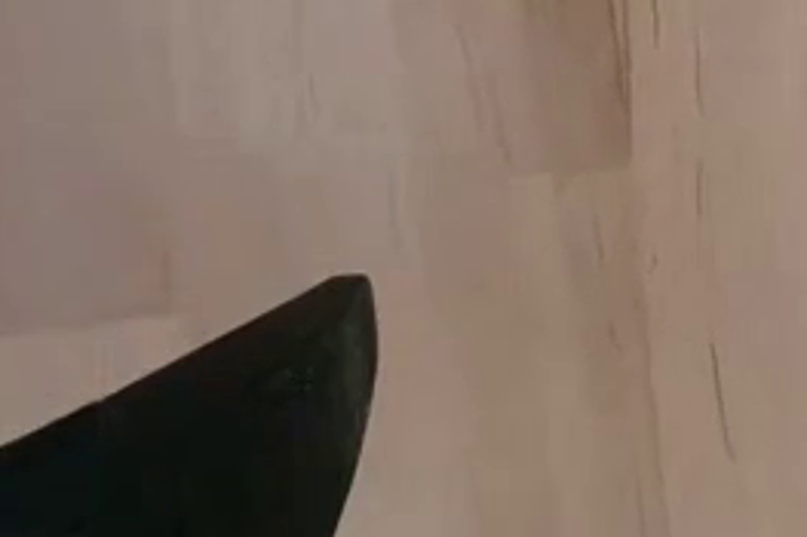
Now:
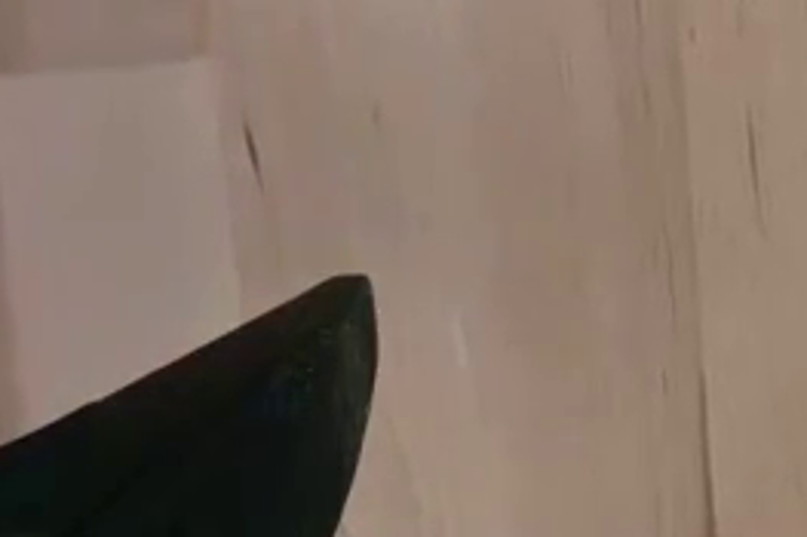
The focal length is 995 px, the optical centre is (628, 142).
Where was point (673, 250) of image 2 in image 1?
[642, 479]
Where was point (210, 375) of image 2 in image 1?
on the gripper
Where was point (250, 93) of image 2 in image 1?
hidden
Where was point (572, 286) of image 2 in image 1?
[541, 524]
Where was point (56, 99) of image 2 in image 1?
[18, 362]
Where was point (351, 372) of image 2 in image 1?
on the gripper
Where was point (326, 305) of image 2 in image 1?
on the gripper
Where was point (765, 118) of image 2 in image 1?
[728, 341]
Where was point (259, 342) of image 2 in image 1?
on the gripper
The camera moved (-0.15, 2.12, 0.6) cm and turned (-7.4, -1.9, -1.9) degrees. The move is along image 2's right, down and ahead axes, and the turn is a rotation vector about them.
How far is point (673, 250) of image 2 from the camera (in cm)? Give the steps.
In image 1: (642, 479)
Lens distortion: small
Corrected for the turn = (642, 479) rotated by (7.4, 1.9, 1.9) degrees = (665, 342)
Parallax in y = 342 - 250 = 92 px
Pixels from centre = 342 - 142 = 200 px
Depth = (focal length × move down - pixels from centre × move ahead) / parallax = (995 × 2.12 - 200 × 0.6) / 92 = (2109.4 - 120) / 92 = 1989.4 / 92 = 21.6 cm
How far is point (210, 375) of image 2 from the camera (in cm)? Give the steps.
In image 1: it moves with the camera, so can't triangulate
Depth by eye ≈ 7.9 cm
